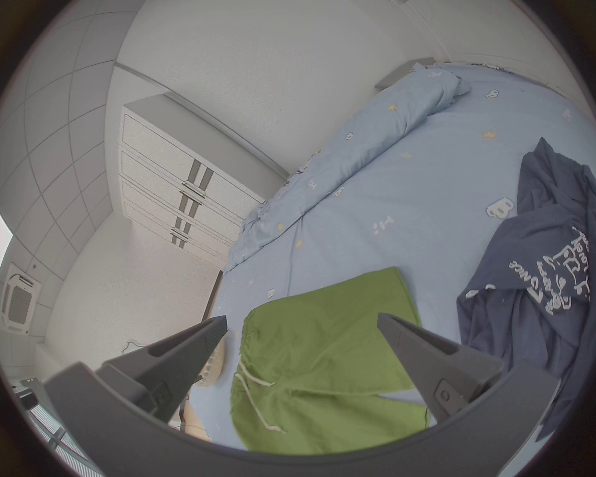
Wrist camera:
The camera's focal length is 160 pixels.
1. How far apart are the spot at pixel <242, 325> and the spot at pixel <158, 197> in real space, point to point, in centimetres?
About 160.6 cm.
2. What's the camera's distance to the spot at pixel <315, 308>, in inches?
About 12.7 in.
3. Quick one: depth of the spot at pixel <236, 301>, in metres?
About 0.743 m.
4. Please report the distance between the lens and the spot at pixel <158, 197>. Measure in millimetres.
About 1300 mm.
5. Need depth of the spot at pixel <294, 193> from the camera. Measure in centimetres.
About 67.7 cm.
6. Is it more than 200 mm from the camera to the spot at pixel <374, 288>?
Yep.
